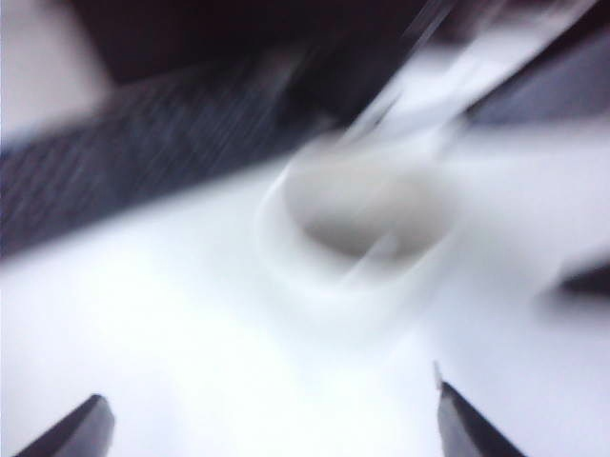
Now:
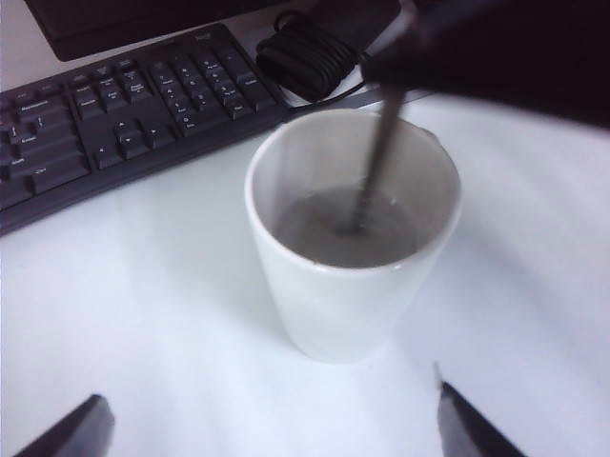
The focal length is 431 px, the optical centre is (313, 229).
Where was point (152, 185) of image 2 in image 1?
[181, 210]
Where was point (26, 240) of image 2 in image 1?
[69, 257]
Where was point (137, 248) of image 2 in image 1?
[166, 267]
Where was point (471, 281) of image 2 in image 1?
[472, 307]
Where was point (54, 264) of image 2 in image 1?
[93, 279]
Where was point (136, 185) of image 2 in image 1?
[168, 210]
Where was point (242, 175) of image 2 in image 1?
[263, 203]
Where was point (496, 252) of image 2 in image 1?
[497, 280]
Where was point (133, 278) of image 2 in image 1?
[162, 294]
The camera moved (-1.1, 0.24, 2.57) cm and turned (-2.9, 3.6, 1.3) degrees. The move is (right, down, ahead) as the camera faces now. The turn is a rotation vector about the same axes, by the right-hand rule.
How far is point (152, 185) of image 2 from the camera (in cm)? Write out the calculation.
Same point in image 1: (181, 210)
Lens distortion: small
With the camera's turn undone = (181, 210) rotated by (2.9, -3.6, -1.3) degrees = (150, 191)
Parallax in y = 191 − 185 = 6 px, too small to triangulate
Estimated depth ≈ 32.6 cm
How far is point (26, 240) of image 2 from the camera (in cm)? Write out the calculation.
Same point in image 1: (69, 257)
Lens distortion: small
With the camera's turn undone = (69, 257) rotated by (2.9, -3.6, -1.3) degrees = (33, 242)
Parallax in x = 33 − 26 = 7 px, too small to triangulate
Estimated depth ≈ 29.9 cm
